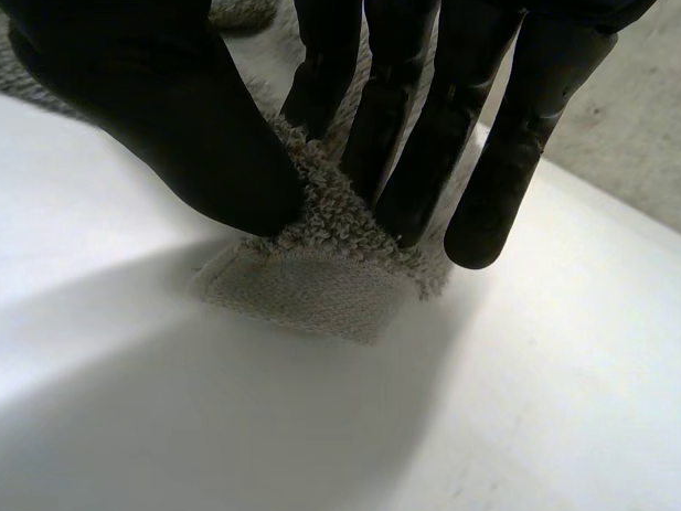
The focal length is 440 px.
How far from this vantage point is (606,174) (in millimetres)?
544

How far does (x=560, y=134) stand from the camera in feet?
1.829

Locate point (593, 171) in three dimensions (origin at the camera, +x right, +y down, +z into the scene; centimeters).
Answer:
(32.1, -10.7, 55.1)

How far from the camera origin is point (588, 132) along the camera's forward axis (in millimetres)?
542

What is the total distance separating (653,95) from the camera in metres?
0.499

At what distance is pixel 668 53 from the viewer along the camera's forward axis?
0.482 m

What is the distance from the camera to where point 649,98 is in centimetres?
50.1

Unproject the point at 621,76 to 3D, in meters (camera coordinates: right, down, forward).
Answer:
(0.331, -0.210, 0.509)

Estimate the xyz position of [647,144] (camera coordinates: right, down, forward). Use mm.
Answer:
(365, -133, 515)

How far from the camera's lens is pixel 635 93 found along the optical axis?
1.662ft

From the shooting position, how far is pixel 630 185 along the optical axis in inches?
21.05

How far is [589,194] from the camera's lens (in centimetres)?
48.8
